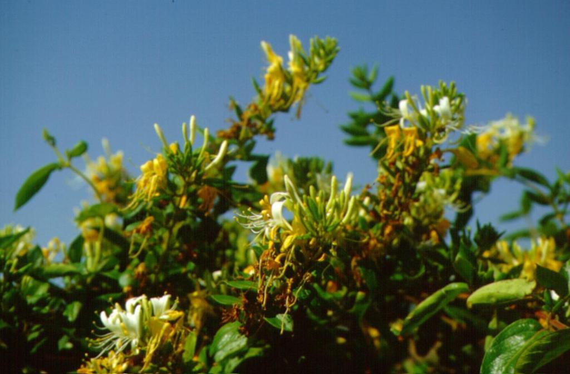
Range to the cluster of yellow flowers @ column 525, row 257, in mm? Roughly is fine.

611 millimeters

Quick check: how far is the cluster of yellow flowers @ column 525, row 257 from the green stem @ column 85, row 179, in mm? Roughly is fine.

323 millimeters

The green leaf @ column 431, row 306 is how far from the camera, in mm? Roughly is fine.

478 millimeters

